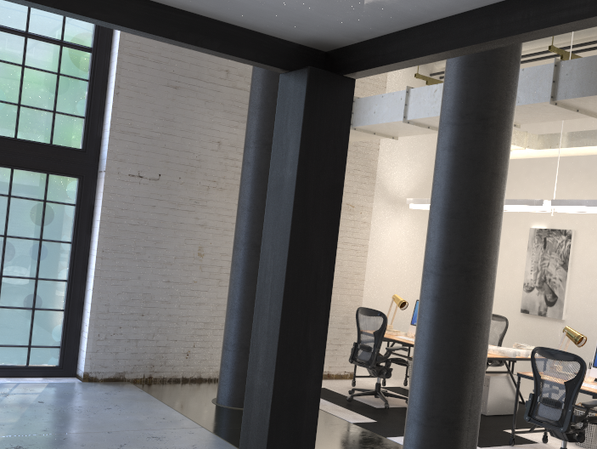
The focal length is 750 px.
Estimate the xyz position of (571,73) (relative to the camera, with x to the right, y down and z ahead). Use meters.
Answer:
(2.01, -1.11, 5.46)

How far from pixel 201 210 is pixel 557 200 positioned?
403cm

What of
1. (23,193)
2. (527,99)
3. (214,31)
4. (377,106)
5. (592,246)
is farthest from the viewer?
(592,246)

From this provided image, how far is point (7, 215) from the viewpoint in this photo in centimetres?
814

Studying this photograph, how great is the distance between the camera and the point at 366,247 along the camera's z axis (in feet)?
33.3

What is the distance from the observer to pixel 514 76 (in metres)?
5.21

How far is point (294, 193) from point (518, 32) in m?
0.75

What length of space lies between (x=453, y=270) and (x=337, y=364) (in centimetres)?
515

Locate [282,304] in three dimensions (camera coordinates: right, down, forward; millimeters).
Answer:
(-44, 219, 2052)

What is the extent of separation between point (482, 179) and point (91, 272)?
4.90 metres

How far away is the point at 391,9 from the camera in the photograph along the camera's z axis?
5.90 ft

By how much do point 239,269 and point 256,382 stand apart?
5.68 m

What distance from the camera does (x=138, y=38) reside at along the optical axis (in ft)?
27.9

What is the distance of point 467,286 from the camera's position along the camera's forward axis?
16.7ft

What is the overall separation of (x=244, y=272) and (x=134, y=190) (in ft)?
5.58

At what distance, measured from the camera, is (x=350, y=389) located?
367 inches

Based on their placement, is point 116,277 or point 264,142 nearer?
point 264,142

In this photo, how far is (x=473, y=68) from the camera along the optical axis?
5.16 meters

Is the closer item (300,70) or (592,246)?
(300,70)

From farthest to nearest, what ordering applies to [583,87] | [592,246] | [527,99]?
1. [592,246]
2. [527,99]
3. [583,87]

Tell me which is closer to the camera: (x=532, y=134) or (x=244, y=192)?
(x=244, y=192)

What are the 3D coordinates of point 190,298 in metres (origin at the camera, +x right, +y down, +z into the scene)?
(-1.26, 0.87, 8.89)

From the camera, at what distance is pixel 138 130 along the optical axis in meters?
8.53
